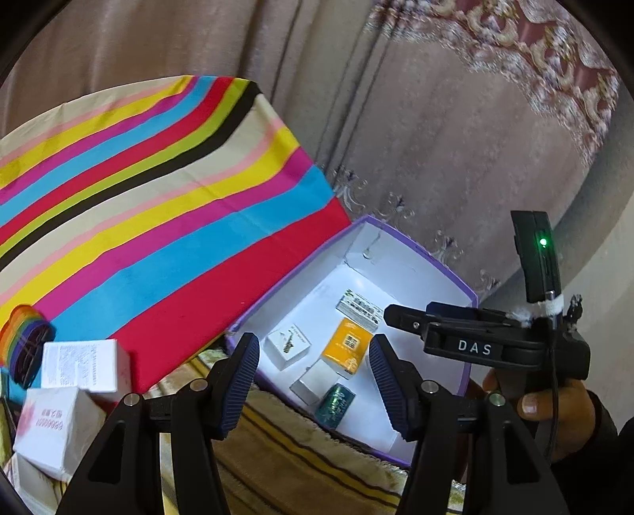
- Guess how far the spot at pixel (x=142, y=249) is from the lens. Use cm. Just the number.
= 23.4
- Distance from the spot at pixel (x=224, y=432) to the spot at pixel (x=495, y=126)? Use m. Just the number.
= 0.973
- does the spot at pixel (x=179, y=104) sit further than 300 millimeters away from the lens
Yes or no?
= yes
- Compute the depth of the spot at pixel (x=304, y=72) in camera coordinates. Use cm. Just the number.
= 56.7
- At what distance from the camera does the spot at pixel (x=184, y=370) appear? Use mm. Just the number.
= 165
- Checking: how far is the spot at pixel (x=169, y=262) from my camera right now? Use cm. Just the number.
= 23.5
